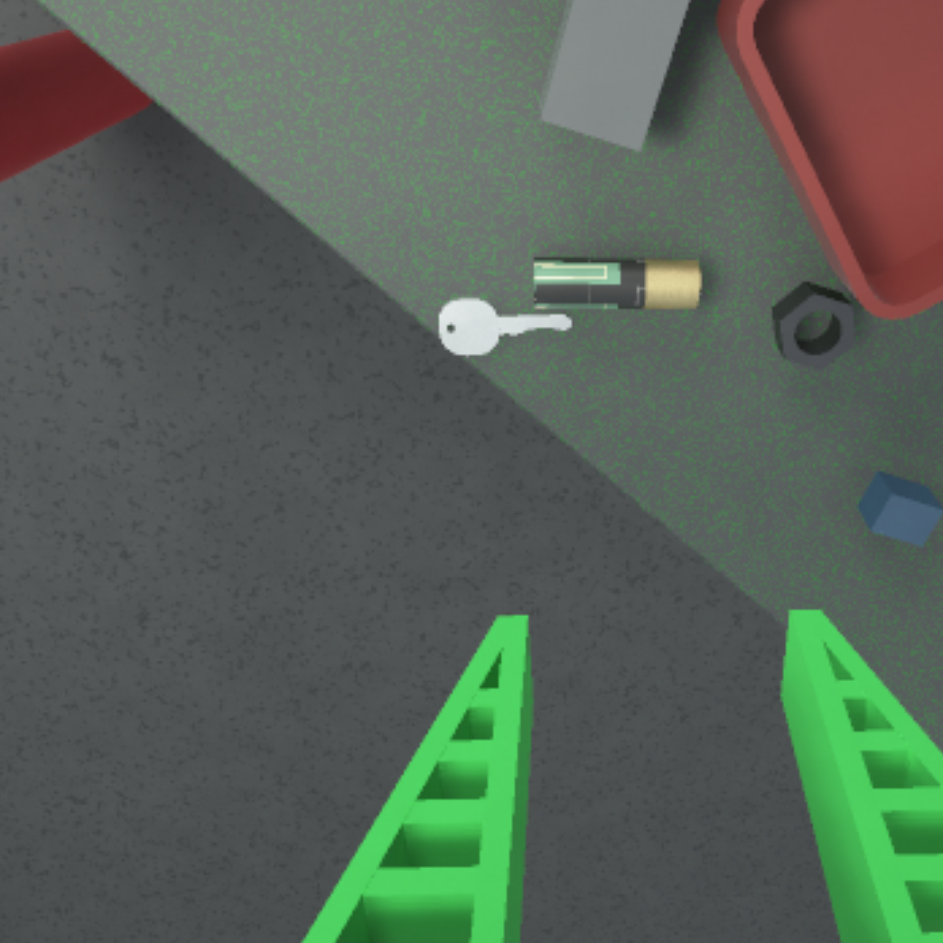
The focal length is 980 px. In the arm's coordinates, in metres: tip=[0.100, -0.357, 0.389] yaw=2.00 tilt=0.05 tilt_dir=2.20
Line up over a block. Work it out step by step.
Block: pixel (613, 55)
Going straight down, the gripper lands at: (578, 192)
Offset right in the picture ≈ 0.012 m
Offset up in the picture ≈ 0.058 m
Picture right, in the arm's axes = (cos(yaw), sin(yaw)) = (cos(2.00), sin(2.00)) = (-0.416, 0.909)
Picture up, in the arm's axes = (-sin(yaw), cos(yaw)) = (-0.909, -0.416)
Move = offset right × picture right + offset up × picture up = 0.012 × (-0.416, 0.909) + 0.058 × (-0.909, -0.416) = (-0.058, -0.013) m
Goal = tip + move = (0.100, -0.357) + (-0.058, -0.013) = (0.042, -0.370) m
Distance to move = √((-0.058)² + (-0.013)²) = 0.059 m
Lined up to begin with (within 0.02 m)? 0.059 ≥ 0.02, so no
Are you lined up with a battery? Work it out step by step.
Battery: pixel (616, 283)
Going straight down, the gripper lands at: (578, 192)
Offset right in the picture ≈ 0.015 m
Offset up in the picture ≈ -0.033 m
Picture right, in the arm's axes = (cos(yaw), sin(yaw)) = (cos(2.00), sin(2.00)) = (-0.416, 0.909)
Picture up, in the arm's axes = (-sin(yaw), cos(yaw)) = (-0.909, -0.416)
Move = offset right × picture right + offset up × picture up = 0.015 × (-0.416, 0.909) + (-0.033) × (-0.909, -0.416) = (0.024, 0.027) m
Goal = tip + move = (0.100, -0.357) + (0.024, 0.027) = (0.124, -0.330) m
Distance to move = √(0.024² + 0.027²) = 0.036 m
Lined up (within 0.02 m)? 0.036 ≥ 0.02, so no
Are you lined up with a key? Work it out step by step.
Key: pixel (486, 323)
Going straight down, the gripper lands at: (578, 192)
Offset right in the picture ≈ -0.042 m
Offset up in the picture ≈ -0.056 m
Picture right, in the arm's axes = (cos(yaw), sin(yaw)) = (cos(2.00), sin(2.00)) = (-0.416, 0.909)
Picture up, in the arm's axes = (-sin(yaw), cos(yaw)) = (-0.909, -0.416)
Move = offset right × picture right + offset up × picture up = -0.042 × (-0.416, 0.909) + (-0.056) × (-0.909, -0.416) = (0.068, -0.015) m
Goal = tip + move = (0.100, -0.357) + (0.068, -0.015) = (0.168, -0.372) m
Distance to move = √(0.068² + (-0.015)²) = 0.070 m
Lined up (within 0.02 m)? 0.070 ≥ 0.02, so no
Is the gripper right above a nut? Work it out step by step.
Nut: pixel (827, 340)
Going straight down, the gripper lands at: (578, 192)
Offset right in the picture ≈ 0.110 m
Offset up in the picture ≈ -0.067 m
Picture right, in the arm's axes = (cos(yaw), sin(yaw)) = (cos(2.00), sin(2.00)) = (-0.416, 0.909)
Picture up, in the arm's axes = (-sin(yaw), cos(yaw)) = (-0.909, -0.416)
Move = offset right × picture right + offset up × picture up = 0.110 × (-0.416, 0.909) + (-0.067) × (-0.909, -0.416) = (0.015, 0.128) m
Goal = tip + move = (0.100, -0.357) + (0.015, 0.128) = (0.115, -0.229) m
Distance to move = √(0.015² + 0.128²) = 0.129 m
Lined up (within 0.02 m)? 0.129 ≥ 0.02, so no
